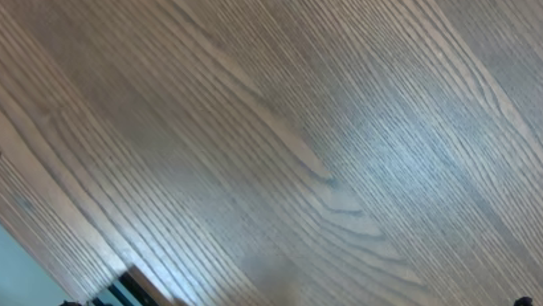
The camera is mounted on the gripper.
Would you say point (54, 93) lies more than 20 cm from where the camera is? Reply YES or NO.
YES.
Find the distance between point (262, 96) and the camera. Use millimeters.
Around 382 mm.
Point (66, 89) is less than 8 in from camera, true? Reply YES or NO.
NO.
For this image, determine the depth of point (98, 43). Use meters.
Around 0.391 m.
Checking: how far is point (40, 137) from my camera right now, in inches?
Around 15.8 in.
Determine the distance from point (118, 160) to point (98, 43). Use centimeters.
Around 10.4 cm.
